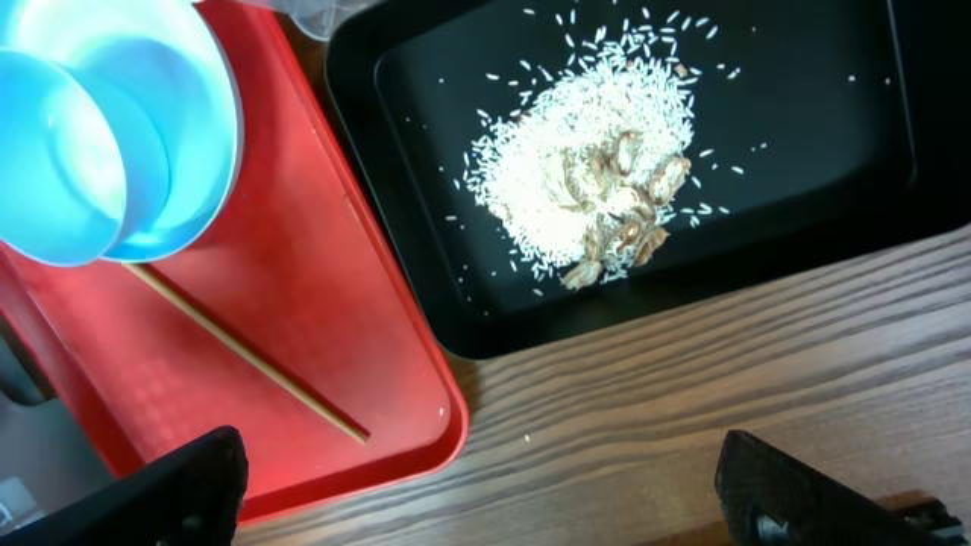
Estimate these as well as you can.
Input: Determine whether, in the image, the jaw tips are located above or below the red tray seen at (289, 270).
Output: Below.
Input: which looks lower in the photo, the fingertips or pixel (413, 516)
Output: Pixel (413, 516).
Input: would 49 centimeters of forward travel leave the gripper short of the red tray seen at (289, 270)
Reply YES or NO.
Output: NO.
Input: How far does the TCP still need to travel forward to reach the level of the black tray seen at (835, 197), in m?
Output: 0.176 meters.
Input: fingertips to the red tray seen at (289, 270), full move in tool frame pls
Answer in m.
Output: Left: 0.127 meters, down: 0.062 meters and forward: 0.220 meters.
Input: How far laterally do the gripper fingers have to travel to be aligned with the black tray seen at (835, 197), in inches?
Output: Right: 7.2 inches.
